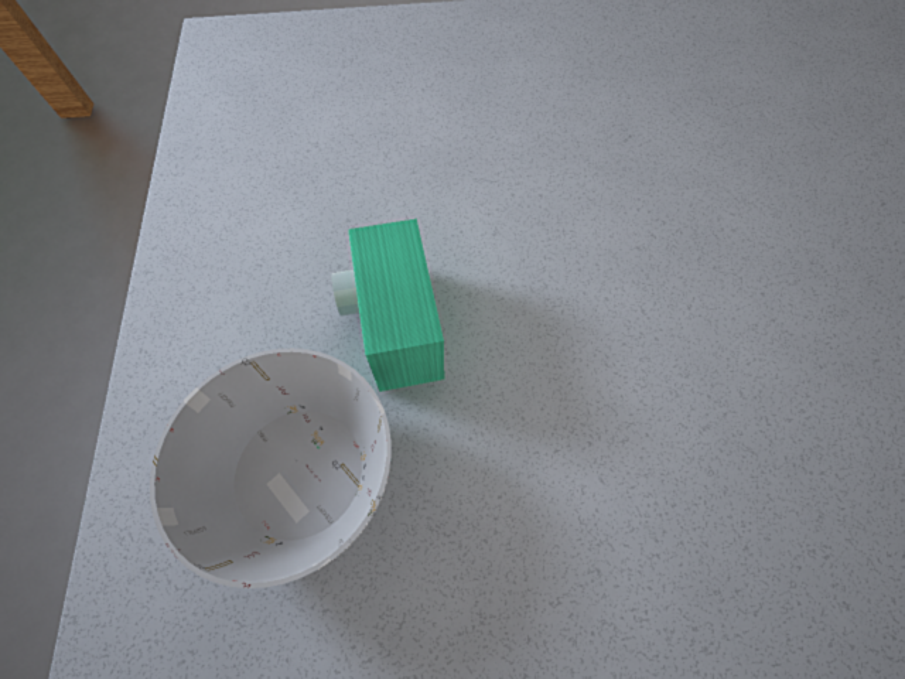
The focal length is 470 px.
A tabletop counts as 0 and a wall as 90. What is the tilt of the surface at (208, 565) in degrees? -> 78
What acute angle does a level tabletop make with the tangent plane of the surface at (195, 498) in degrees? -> 64
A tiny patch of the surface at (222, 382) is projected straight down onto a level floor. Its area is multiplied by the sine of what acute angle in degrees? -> 11
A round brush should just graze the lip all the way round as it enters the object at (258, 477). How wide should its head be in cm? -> 10.1
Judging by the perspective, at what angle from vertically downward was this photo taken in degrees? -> 26
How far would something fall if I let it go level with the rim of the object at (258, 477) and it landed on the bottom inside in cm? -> 4.0
